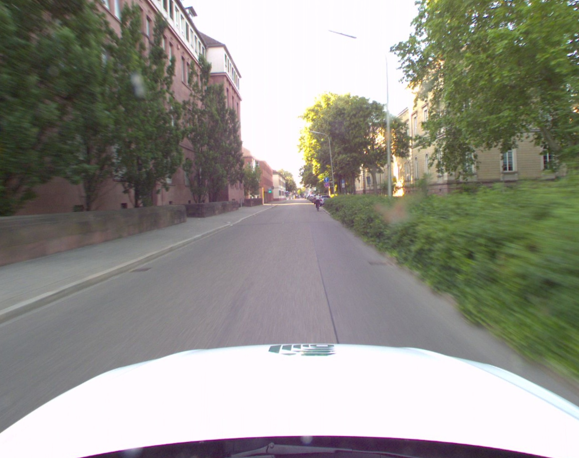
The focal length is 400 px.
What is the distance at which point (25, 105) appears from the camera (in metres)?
10.1

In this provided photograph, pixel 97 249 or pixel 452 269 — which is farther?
pixel 97 249

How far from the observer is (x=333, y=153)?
53.8 metres

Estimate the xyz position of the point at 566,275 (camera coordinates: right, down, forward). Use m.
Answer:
(2.62, 0.42, 3.78)

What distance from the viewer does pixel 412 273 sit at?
301 inches

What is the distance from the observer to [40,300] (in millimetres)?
6606

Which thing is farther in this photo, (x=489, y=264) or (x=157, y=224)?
(x=157, y=224)

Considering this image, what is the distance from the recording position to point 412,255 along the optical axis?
8090 mm

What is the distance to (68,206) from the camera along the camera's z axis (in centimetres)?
1703

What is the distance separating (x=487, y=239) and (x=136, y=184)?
1668cm

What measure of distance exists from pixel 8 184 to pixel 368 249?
9876mm

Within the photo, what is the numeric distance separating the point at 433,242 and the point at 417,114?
190 ft

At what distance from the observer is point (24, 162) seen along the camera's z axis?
993 centimetres

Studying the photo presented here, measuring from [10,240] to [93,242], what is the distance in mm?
3780

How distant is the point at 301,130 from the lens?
71.0m

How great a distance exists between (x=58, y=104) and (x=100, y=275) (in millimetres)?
5853

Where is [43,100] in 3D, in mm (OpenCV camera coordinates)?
(-6316, -3280, 10182)

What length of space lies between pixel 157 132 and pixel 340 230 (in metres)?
9.74

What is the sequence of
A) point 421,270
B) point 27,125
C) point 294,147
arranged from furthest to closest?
point 294,147
point 27,125
point 421,270

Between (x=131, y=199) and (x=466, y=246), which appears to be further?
(x=131, y=199)

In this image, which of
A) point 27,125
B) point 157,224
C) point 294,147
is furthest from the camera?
point 294,147

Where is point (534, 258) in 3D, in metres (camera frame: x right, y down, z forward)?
(2.66, 0.30, 4.33)

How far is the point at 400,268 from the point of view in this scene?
8477mm
